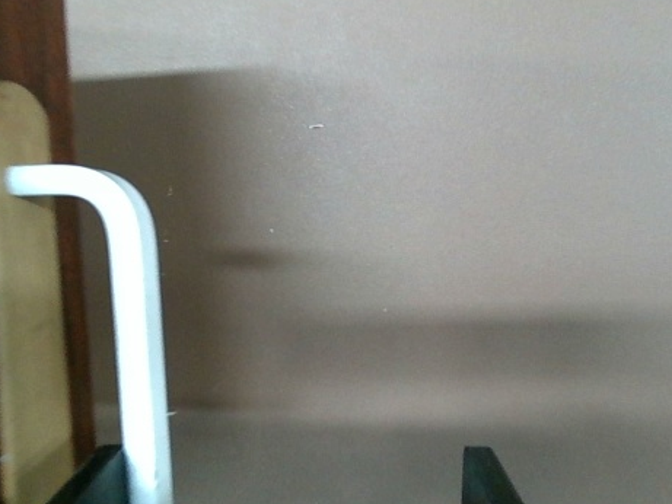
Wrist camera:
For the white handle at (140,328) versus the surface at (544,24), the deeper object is the surface at (544,24).
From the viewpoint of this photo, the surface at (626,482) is 279 mm away.
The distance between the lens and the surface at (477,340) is 279 mm.
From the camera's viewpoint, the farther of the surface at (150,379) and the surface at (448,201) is the surface at (448,201).
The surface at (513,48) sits 265 mm from the camera.
